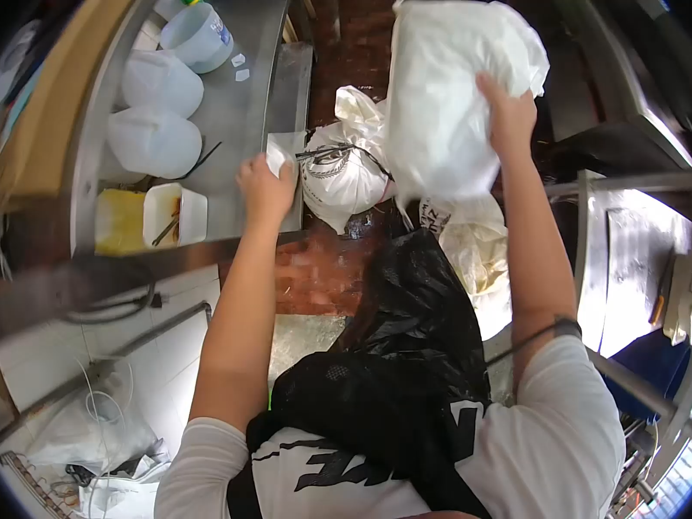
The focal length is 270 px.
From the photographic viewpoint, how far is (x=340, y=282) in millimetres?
1203

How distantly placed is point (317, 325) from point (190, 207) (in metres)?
0.994

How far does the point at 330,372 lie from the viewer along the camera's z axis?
0.911 feet

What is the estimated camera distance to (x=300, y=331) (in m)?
1.365

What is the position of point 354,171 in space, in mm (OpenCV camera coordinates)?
(24, -268, 780)

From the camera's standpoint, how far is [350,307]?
1212 millimetres

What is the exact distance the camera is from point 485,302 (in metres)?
0.816

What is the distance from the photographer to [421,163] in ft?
1.170

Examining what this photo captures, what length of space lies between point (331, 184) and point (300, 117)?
0.405 metres

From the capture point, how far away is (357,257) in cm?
119.5

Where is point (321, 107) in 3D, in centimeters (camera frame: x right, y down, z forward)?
(-12.8, -76.8, 119.0)

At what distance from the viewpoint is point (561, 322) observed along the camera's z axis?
237 mm

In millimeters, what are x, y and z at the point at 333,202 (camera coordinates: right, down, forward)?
(-40, -183, 841)

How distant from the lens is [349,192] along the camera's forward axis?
81.8 cm
